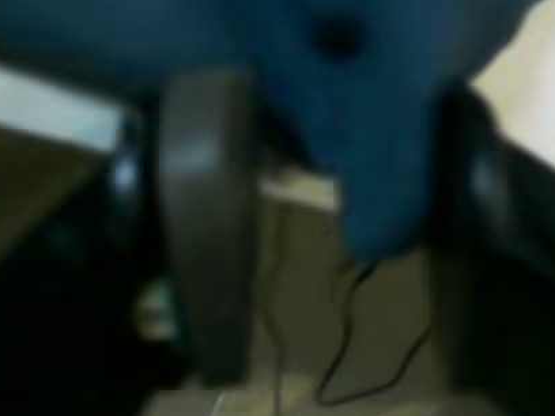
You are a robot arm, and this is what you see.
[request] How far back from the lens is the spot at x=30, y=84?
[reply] approximately 4.6 in
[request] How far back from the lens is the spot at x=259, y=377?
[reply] approximately 41.4 in
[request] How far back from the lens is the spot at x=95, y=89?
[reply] approximately 4.7 in
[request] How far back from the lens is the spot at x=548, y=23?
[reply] approximately 5.3 in
